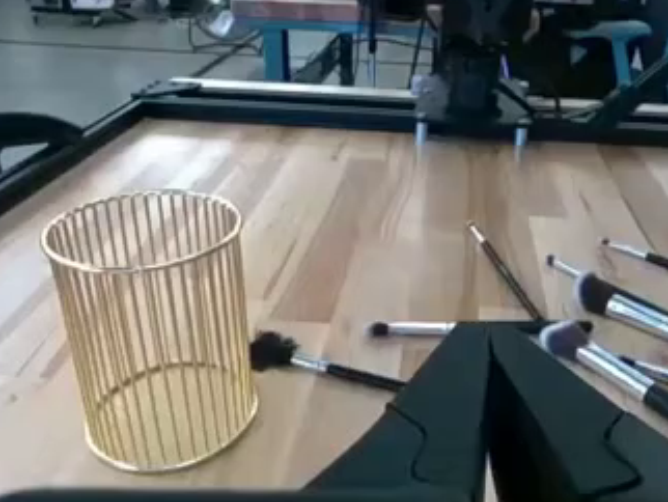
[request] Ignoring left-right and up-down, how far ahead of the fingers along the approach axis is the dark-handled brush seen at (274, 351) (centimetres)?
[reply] 22.3 centimetres
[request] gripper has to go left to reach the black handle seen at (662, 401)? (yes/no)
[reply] No
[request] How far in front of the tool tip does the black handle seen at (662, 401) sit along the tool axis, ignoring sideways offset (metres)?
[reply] 0.193 metres
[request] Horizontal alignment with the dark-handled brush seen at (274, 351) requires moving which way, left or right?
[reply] Left
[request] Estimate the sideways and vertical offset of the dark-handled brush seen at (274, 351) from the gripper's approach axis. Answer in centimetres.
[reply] 9.7 centimetres left; 12.2 centimetres down
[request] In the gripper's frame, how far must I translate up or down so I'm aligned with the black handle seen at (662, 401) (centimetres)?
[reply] 13.3 centimetres down
